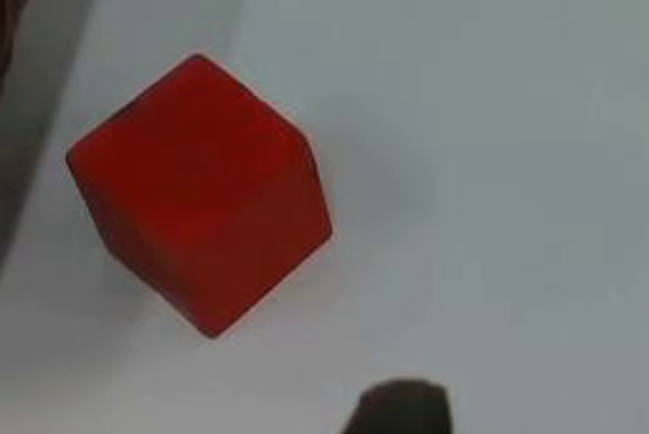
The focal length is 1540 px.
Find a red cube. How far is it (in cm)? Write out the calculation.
Pixel: (199, 184)
Edges: (128, 104), (281, 277)
Span in pixels = √((281 − 128)² + (277 − 104)²) = 231 px
True span ≈ 6.5 cm
Depth = focal length × true span / span in pixels = 1540 × 6.5 / 231 = 43.3 cm
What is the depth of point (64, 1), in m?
0.524
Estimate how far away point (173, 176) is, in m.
0.414
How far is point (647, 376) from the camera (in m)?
0.425
